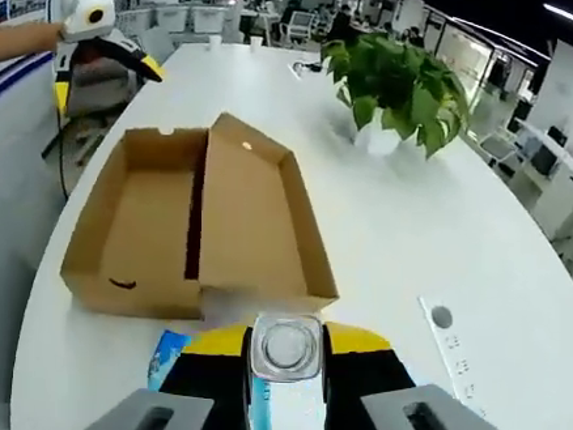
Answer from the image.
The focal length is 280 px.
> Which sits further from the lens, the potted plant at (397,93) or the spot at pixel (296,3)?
the spot at pixel (296,3)
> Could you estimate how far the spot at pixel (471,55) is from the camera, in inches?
about 164.1 inches
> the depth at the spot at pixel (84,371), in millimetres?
about 212 millimetres
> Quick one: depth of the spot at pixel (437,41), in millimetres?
about 4556 millimetres
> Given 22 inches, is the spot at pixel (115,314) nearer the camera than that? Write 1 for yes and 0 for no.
1
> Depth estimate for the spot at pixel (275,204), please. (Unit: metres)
about 0.421 metres
